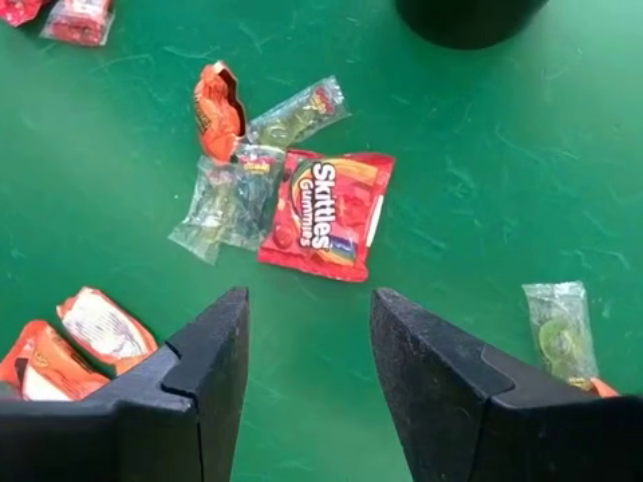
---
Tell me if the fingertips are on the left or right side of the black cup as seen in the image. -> left
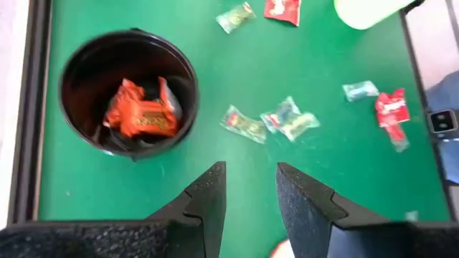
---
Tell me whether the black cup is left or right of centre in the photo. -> left
